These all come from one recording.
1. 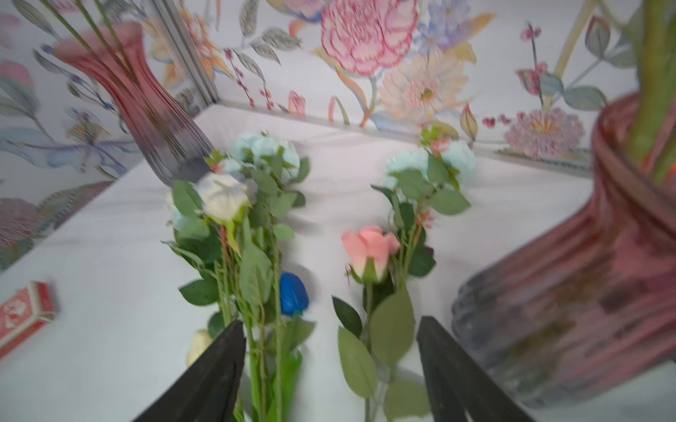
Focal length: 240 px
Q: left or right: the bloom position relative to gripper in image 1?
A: Right.
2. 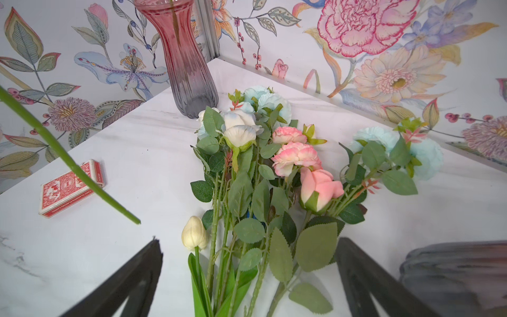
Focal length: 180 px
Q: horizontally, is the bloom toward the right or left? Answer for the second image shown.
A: Right.
